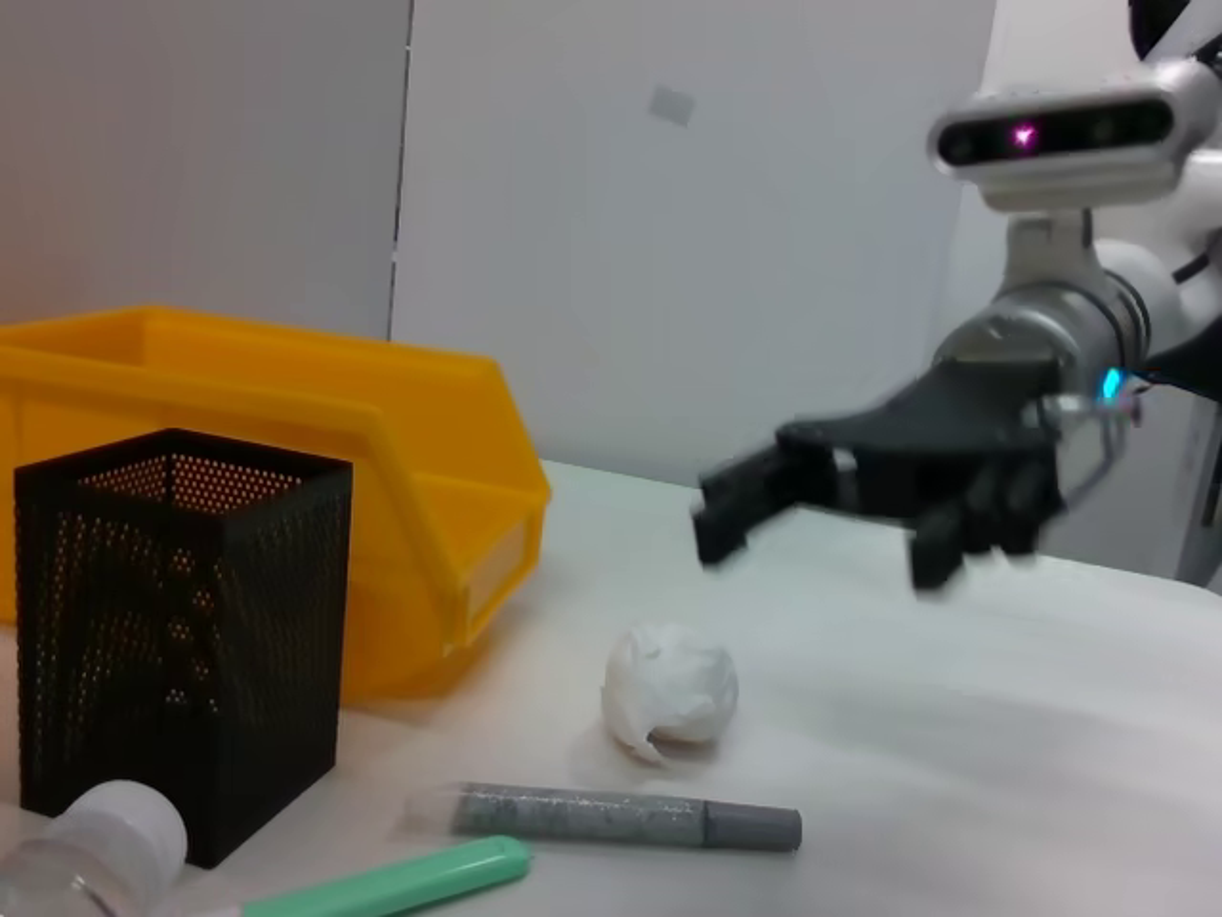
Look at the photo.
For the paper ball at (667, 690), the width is 2.0 in.
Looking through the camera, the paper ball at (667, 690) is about 16.8 in away.
